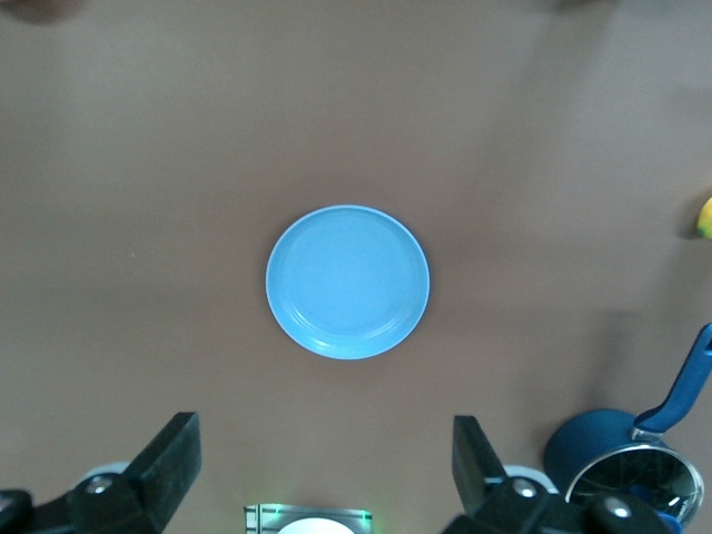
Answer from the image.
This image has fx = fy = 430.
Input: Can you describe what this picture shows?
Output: A robot gripper's dark jaws are at the bottom of a view of a plain brownish-grey surface with a round blue plate in the middle, a blue pan with a handle at the lower right, and part of a yellow and green object at the right edge.
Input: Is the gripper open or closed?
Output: The gripper is open, with its two jaws spread wide apart.
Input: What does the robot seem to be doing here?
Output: It seems to be handling kitchen items on a surface, though the exact task isn't clear from this photo.
Input: how far away is point (142, 277) from the camera in this shot
Round it. Write numbers in words.
Output: fifty-five centimetres
Input: Tell me how far it is between the blue plate at (347, 282) and point (142, 277). Round it. Write numbers in words.
Output: twenty-six centimetres
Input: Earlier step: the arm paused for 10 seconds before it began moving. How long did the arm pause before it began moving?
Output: The arm paused for 10 seconds.
Input: Find the distance between the blue plate at (347, 282) and the camera. Round it. Write numbers in words.
Output: fifty-four centimetres
Input: closest to cam between point (374, 88) and point (381, 409)?
Output: point (374, 88)
